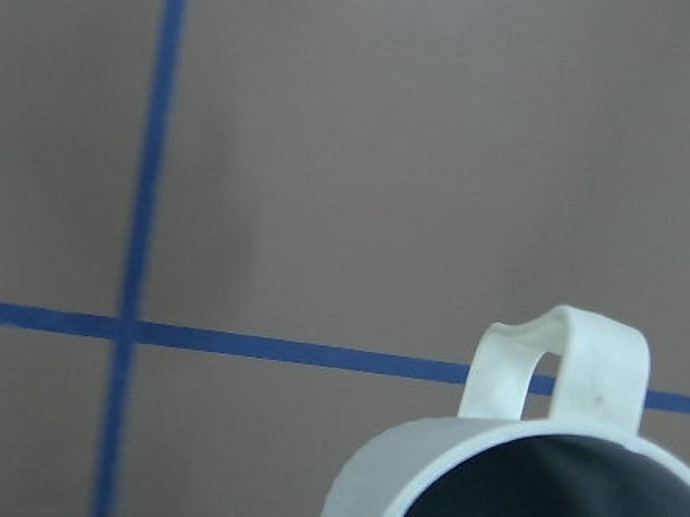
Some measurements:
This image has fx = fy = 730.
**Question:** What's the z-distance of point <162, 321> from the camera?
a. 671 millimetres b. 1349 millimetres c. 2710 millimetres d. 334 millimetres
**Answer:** d. 334 millimetres

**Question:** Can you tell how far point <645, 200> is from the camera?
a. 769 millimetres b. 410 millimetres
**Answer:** b. 410 millimetres

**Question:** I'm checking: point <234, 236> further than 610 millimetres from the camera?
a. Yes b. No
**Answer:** b. No

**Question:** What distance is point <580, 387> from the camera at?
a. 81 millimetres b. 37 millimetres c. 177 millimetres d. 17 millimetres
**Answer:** c. 177 millimetres

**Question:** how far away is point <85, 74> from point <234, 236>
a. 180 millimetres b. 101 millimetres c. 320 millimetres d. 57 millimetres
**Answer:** b. 101 millimetres

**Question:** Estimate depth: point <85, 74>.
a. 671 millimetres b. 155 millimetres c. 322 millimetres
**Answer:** c. 322 millimetres

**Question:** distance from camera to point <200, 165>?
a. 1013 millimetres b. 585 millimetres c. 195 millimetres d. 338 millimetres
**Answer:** d. 338 millimetres

